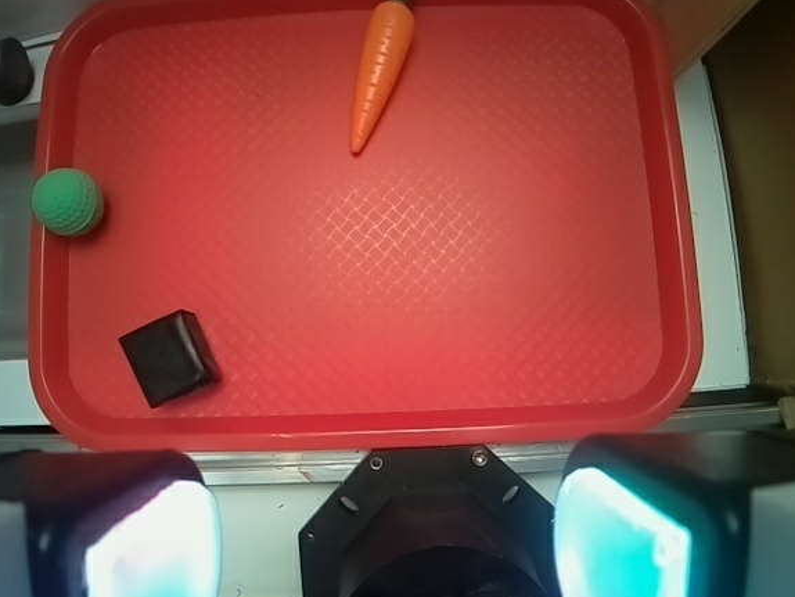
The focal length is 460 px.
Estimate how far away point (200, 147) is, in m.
0.295
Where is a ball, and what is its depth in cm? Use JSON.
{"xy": [68, 202], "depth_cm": 26.7}
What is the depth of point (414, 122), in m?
0.291
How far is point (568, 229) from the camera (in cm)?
28.4
